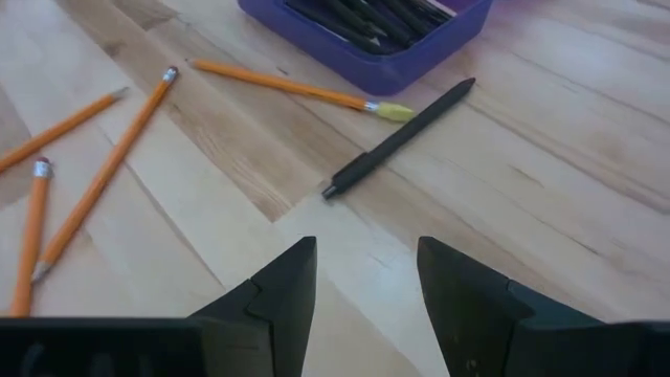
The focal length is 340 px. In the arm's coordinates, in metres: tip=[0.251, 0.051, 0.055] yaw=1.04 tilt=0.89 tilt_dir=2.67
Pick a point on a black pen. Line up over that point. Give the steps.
Black pen: pixel (361, 167)
Going straight down, the gripper lands at: (370, 303)
Error right in the picture: about -0.001 m
Error up in the picture: about 0.083 m
Picture right, in the arm's axes = (cos(yaw), sin(yaw)) = (cos(1.04), sin(1.04)) = (0.506, 0.862)
Picture up, in the arm's axes = (-sin(yaw), cos(yaw)) = (-0.862, 0.506)
Move = error right * picture right + error up * picture up = -0.001 * (0.506, 0.862) + 0.083 * (-0.862, 0.506) = (-0.072, 0.041) m
Goal = tip + move = (0.251, 0.051) + (-0.072, 0.041) = (0.179, 0.092) m
Distance to move = sqrt((-0.072)^2 + 0.041^2) = 0.083 m
Lined up already (within 0.02 m)? 0.083 >= 0.02, so no
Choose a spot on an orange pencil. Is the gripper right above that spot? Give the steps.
Orange pencil: pixel (59, 242)
Going straight down, the gripper lands at: (370, 303)
Error right in the picture: about -0.189 m
Error up in the picture: about 0.038 m
Picture right, in the arm's axes = (cos(yaw), sin(yaw)) = (cos(1.04), sin(1.04)) = (0.506, 0.862)
Picture up, in the arm's axes = (-sin(yaw), cos(yaw)) = (-0.862, 0.506)
Move = error right * picture right + error up * picture up = -0.189 * (0.506, 0.862) + 0.038 * (-0.862, 0.506) = (-0.128, -0.144) m
Goal = tip + move = (0.251, 0.051) + (-0.128, -0.144) = (0.123, -0.093) m
Distance to move = sqrt((-0.128)^2 + (-0.144)^2) = 0.193 m
Lined up (within 0.02 m)? 0.193 >= 0.02, so no
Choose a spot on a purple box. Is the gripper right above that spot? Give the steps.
Purple box: pixel (382, 74)
Going straight down, the gripper lands at: (370, 303)
Error right in the picture: about 0.016 m
Error up in the picture: about 0.147 m
Picture right, in the arm's axes = (cos(yaw), sin(yaw)) = (cos(1.04), sin(1.04)) = (0.506, 0.862)
Picture up, in the arm's axes = (-sin(yaw), cos(yaw)) = (-0.862, 0.506)
Move = error right * picture right + error up * picture up = 0.016 * (0.506, 0.862) + 0.147 * (-0.862, 0.506) = (-0.119, 0.088) m
Goal = tip + move = (0.251, 0.051) + (-0.119, 0.088) = (0.132, 0.139) m
Distance to move = sqrt((-0.119)^2 + 0.088^2) = 0.148 m
Lined up (within 0.02 m)? 0.148 >= 0.02, so no
